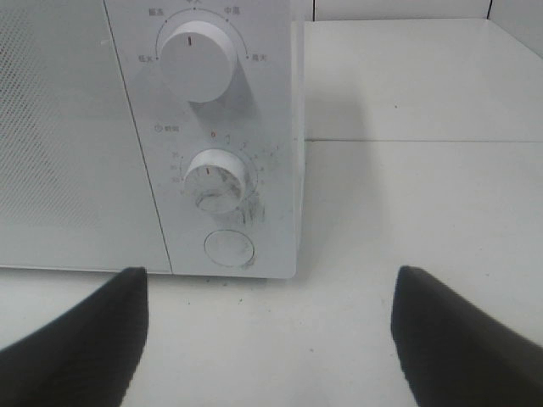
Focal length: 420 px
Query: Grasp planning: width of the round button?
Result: 3.4 cm.
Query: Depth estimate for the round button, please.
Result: 29.7 cm.
